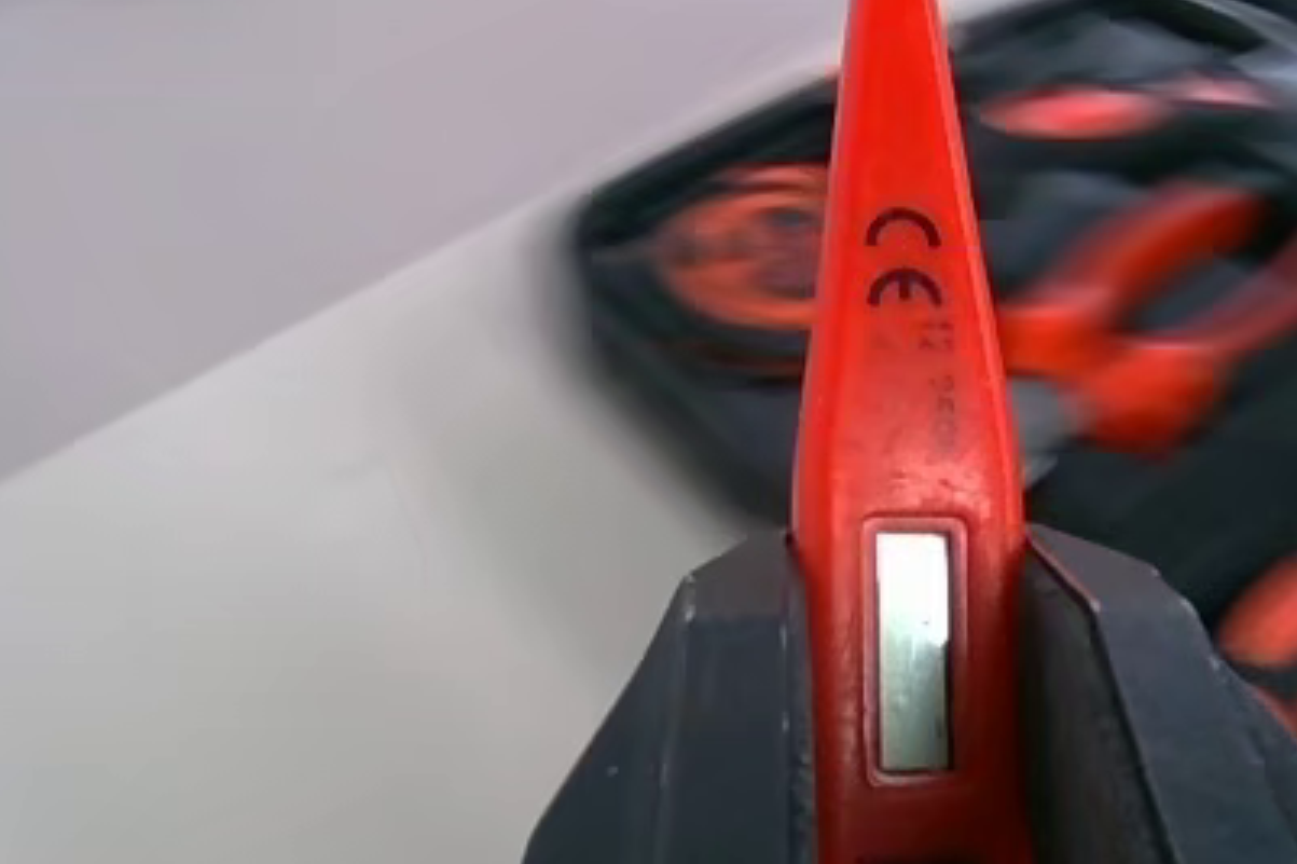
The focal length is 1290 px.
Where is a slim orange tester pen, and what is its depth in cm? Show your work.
Location: (900, 535)
Endpoints: (798, 490), (1021, 483)
Size in the image = sqrt((1021 - 798)**2 + (490 - 483)**2) = 223 px
Real size ~ 1.6 cm
Distance from the camera = focal length * real size / size in the image = 1290 * 1.6 / 223 = 9.3 cm
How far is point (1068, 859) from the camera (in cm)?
7.6
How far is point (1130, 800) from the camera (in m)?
0.065
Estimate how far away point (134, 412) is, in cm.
26.4
